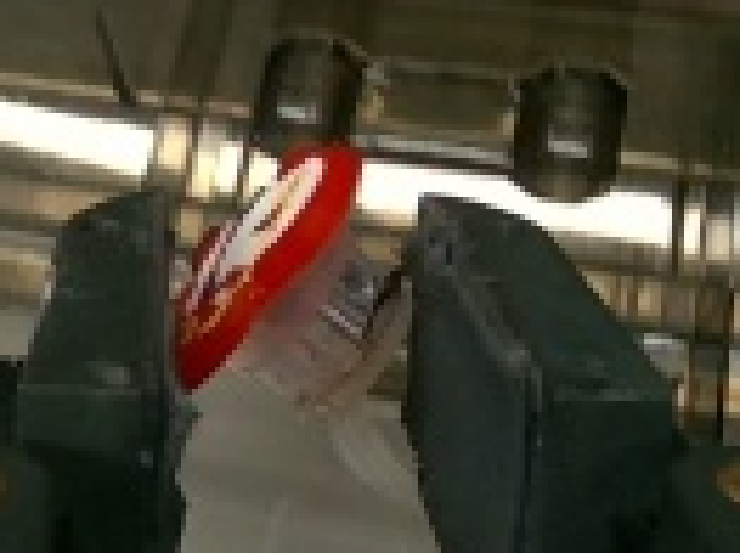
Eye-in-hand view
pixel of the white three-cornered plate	white three-cornered plate not visible
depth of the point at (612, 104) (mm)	118
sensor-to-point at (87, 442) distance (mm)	73
